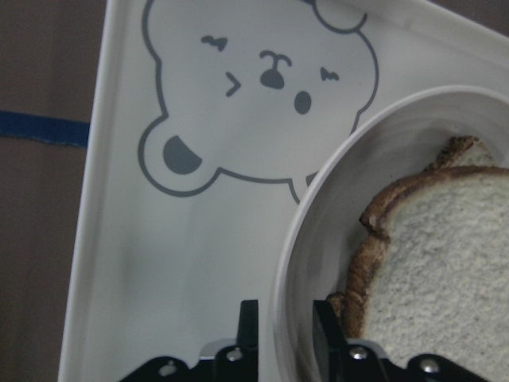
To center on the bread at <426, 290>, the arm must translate right.
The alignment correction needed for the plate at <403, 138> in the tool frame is 6 cm right and 8 cm up.
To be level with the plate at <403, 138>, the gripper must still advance 4 cm.
